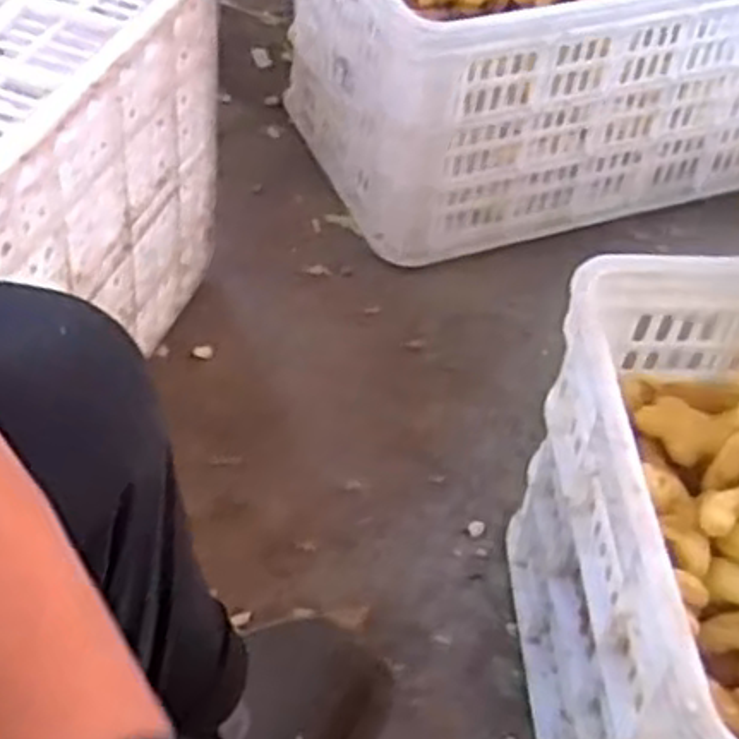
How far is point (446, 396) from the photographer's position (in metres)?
1.023

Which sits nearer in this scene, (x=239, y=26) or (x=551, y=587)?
(x=551, y=587)

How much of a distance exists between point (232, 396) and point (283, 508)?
0.415ft

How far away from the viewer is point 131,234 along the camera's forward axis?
886 millimetres

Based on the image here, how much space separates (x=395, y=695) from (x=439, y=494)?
180 mm

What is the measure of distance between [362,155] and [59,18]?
1.360 feet

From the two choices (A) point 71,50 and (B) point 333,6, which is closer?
(A) point 71,50

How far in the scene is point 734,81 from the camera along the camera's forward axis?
44.52 inches

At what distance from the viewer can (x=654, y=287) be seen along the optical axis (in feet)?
2.471

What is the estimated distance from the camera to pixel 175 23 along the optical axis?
83.3cm

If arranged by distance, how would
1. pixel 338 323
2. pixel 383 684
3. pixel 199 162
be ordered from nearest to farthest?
pixel 383 684
pixel 199 162
pixel 338 323

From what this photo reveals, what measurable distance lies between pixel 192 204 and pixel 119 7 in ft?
0.736

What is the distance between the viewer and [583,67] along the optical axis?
3.366 ft

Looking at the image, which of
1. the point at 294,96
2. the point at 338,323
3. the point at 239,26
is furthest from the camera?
the point at 239,26

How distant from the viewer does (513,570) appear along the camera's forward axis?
89.6 centimetres

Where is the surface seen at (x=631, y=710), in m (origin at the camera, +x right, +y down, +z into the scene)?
(0.148, 0.190, 0.639)

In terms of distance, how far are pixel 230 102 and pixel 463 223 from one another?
0.364 m

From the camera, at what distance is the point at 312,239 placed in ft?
3.809

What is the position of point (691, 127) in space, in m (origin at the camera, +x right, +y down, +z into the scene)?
(0.348, -0.263, 1.164)

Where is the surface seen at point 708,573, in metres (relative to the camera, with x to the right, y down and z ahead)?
(0.214, 0.127, 0.707)

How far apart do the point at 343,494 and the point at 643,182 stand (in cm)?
51.7

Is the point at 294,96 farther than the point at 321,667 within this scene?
Yes

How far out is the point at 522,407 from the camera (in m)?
1.008
